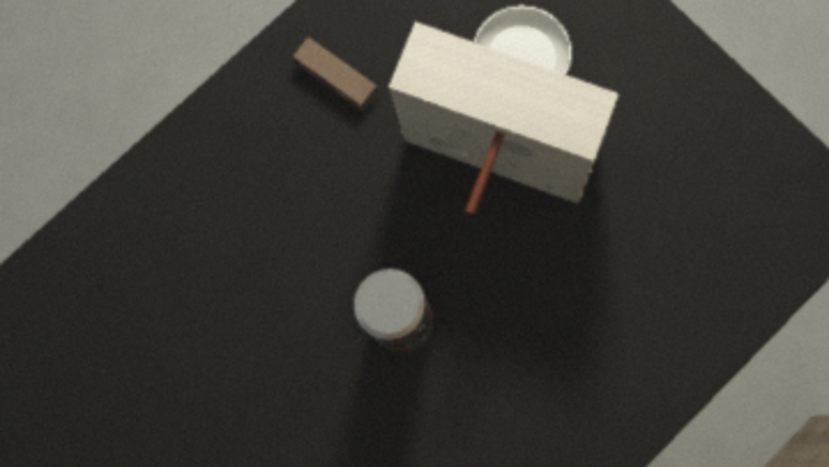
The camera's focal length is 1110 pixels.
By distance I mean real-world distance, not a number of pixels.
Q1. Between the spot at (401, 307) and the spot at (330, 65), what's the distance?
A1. 0.27 meters

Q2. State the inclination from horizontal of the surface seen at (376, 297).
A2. 1 deg

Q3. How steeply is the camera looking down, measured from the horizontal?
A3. 79 deg

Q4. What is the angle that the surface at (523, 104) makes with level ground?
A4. 0 deg

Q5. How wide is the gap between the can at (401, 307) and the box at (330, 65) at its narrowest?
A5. 0.17 meters

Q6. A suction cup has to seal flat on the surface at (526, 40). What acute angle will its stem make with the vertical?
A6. 1 deg

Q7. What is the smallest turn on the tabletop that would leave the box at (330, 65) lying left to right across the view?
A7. 37 deg

